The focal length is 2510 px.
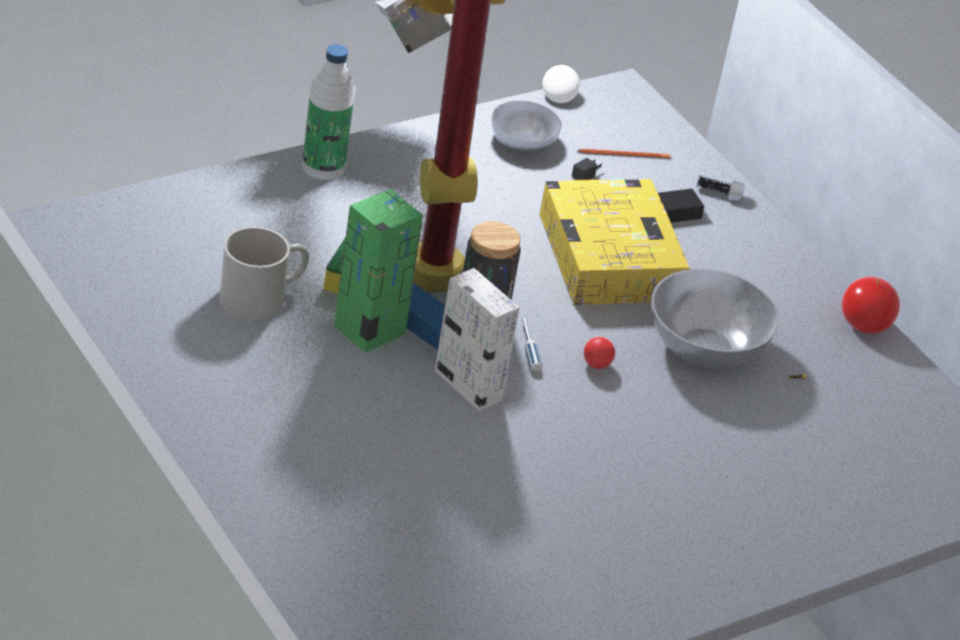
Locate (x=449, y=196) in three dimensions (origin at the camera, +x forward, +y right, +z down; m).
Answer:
(3.350, -0.041, -0.165)

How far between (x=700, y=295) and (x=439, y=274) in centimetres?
36.3

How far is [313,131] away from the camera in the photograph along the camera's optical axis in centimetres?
356.5

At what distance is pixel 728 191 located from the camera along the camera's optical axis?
3696 mm

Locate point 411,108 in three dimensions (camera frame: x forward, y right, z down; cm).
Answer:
(524.4, -14.3, -44.1)

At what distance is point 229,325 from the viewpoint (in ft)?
10.93

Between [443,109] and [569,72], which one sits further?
[569,72]

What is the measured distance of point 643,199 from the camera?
11.728 feet

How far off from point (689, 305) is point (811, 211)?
57.4 centimetres

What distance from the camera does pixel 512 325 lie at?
3.20 meters

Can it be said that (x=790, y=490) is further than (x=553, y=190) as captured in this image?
No

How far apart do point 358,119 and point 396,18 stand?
1788 millimetres

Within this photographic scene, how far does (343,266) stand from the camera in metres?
3.29

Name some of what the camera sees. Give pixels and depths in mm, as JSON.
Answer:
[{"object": "box", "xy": [610, 239], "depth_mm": 3491}, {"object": "plug", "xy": [585, 169], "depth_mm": 3674}]

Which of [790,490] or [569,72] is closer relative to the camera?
[790,490]

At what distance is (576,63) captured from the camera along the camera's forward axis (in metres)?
5.46

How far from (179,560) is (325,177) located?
3.116 ft

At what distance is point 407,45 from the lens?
353.8cm
